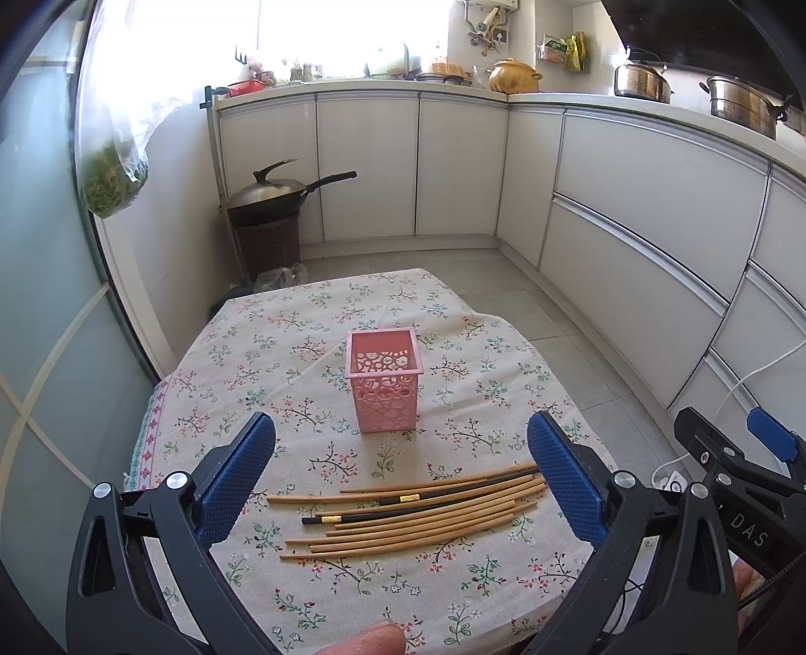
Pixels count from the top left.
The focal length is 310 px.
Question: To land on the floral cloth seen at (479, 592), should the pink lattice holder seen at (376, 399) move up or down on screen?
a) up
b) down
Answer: b

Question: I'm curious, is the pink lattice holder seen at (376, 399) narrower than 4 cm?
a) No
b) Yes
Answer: a

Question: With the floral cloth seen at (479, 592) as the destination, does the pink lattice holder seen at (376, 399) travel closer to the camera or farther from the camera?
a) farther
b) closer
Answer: b

